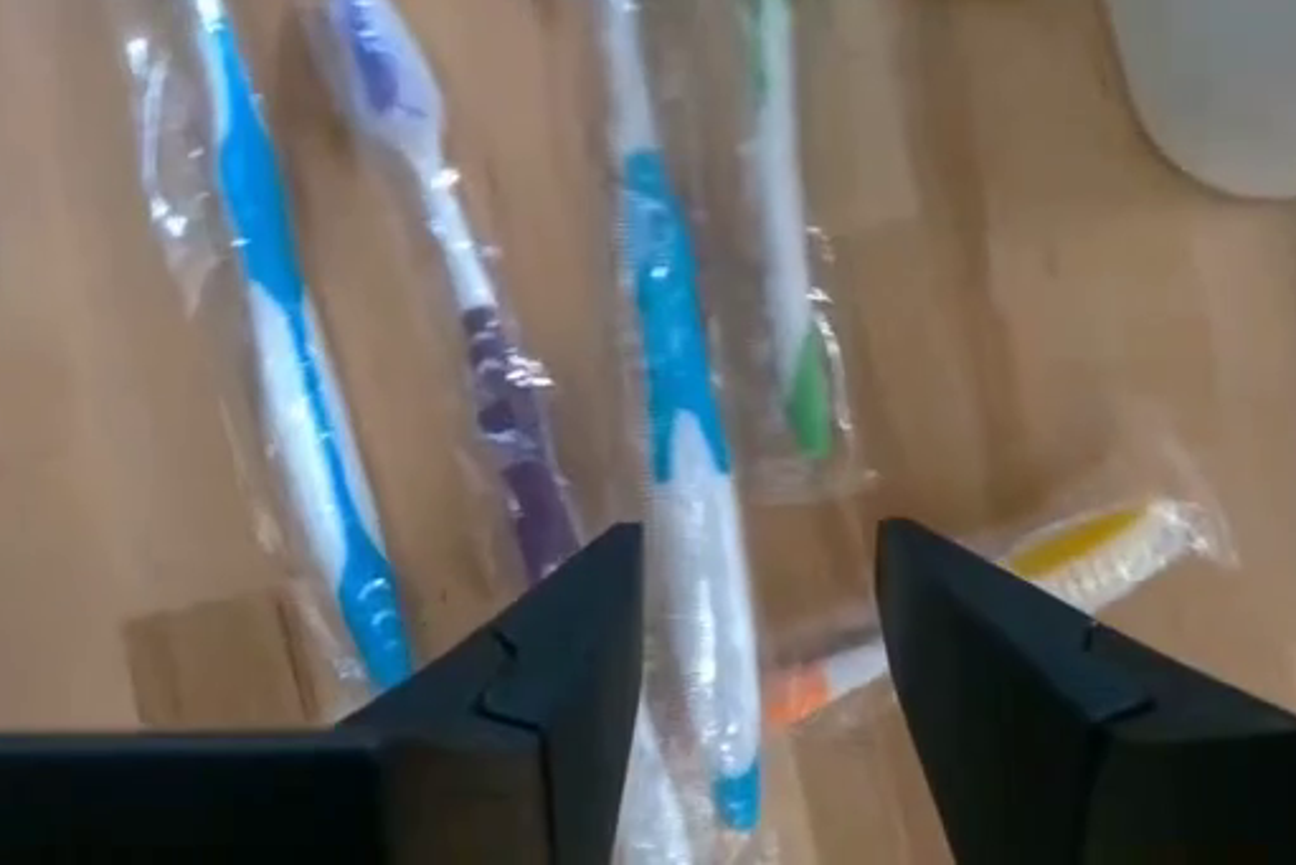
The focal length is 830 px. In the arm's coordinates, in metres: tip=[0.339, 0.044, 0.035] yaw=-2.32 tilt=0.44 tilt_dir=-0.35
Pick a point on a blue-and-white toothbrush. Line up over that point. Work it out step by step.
Blue-and-white toothbrush: pixel (678, 435)
Going straight down, the gripper lands at: (795, 520)
Error right in the image ≈ -0.019 m
Error up in the image ≈ 0.016 m
Image right, in the arm's axes = (cos(yaw), sin(yaw)) = (cos(-2.32), sin(-2.32)) = (-0.681, -0.732)
Image up, in the arm's axes = (-sin(yaw), cos(yaw)) = (0.732, -0.681)
Move = error right × image right + error up × image up = -0.019 × (-0.681, -0.732) + 0.016 × (0.732, -0.681) = (0.025, 0.003) m
New position = tip + move = (0.339, 0.044) + (0.025, 0.003) = (0.364, 0.047) m
Length of the move = √(0.025² + 0.003²) = 0.025 m
Lined up before the move (within 0.02 m)? 0.025 ≥ 0.02, so no
